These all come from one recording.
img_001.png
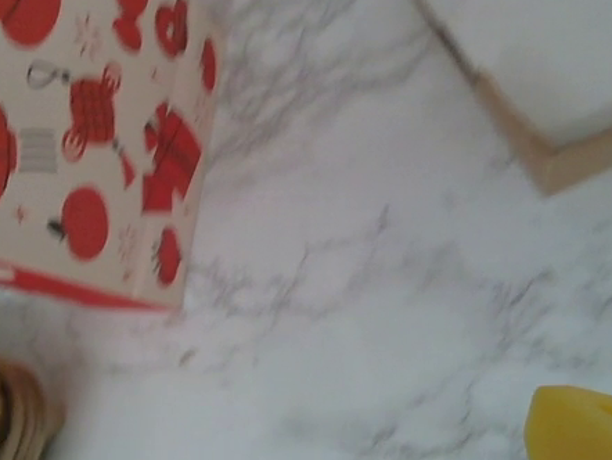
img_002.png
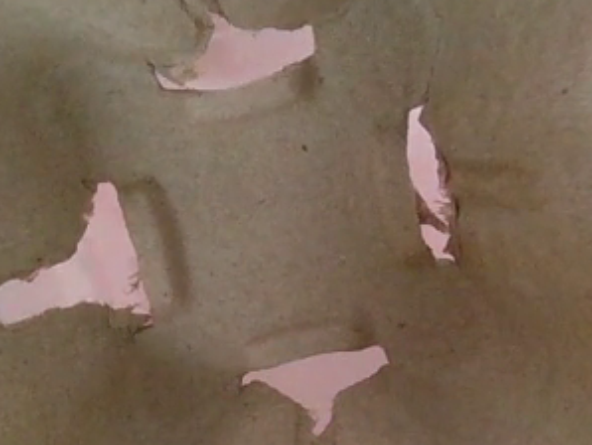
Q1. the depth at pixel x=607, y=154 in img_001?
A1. 276 mm

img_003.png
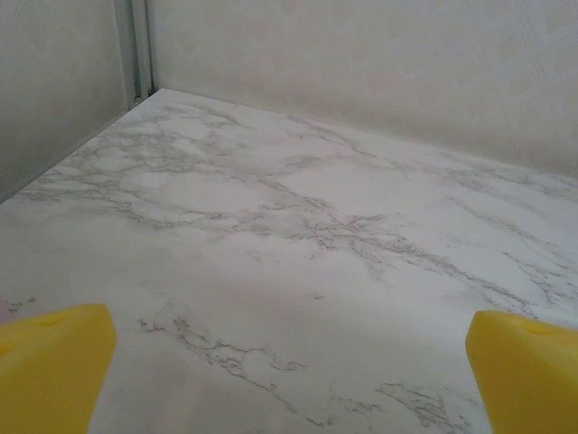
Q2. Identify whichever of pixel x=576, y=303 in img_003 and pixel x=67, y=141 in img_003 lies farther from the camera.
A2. pixel x=67, y=141 in img_003

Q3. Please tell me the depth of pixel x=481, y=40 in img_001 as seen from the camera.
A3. 316 mm

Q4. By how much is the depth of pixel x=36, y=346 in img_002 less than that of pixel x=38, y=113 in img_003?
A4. 239 mm

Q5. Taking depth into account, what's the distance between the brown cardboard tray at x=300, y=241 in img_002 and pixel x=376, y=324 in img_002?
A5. 19 mm

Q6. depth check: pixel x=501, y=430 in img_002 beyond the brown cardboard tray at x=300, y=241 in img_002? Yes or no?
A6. no

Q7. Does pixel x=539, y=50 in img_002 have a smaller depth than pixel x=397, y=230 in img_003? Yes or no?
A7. yes

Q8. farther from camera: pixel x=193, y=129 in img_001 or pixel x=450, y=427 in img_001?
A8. pixel x=193, y=129 in img_001

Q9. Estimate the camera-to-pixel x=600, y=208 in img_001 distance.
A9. 294 mm

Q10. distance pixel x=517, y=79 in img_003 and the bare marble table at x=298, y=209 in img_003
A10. 316 mm

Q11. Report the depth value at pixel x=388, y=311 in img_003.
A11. 237 mm

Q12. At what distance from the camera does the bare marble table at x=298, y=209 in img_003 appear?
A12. 308 mm

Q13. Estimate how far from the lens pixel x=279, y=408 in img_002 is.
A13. 119 mm

